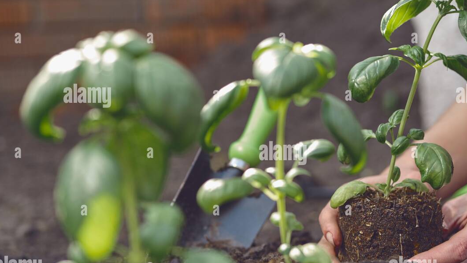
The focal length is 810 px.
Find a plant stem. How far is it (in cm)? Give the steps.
Pixel: (410, 102)
Opposite edges: (384, 193), (439, 13)
Span in the image = √((439 − 384)² + (193 − 13)²) = 188 px
True span ≈ 14.8 cm
Depth = focal length × true span / span in the image = 810 × 14.8 / 188 = 63.8 cm
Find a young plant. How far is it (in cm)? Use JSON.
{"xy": [117, 172], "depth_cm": 46.8}
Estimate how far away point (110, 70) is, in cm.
46.6
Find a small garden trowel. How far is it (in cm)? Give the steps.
Pixel: (235, 212)
Opposite edges: (204, 242), (265, 97)
Span in the image = √((265 − 204)² + (242 − 97)²) = 157 px
True span ≈ 15.8 cm
Depth = focal length × true span / span in the image = 810 × 15.8 / 157 = 81.5 cm
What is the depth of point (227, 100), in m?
0.537
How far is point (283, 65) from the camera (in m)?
0.491
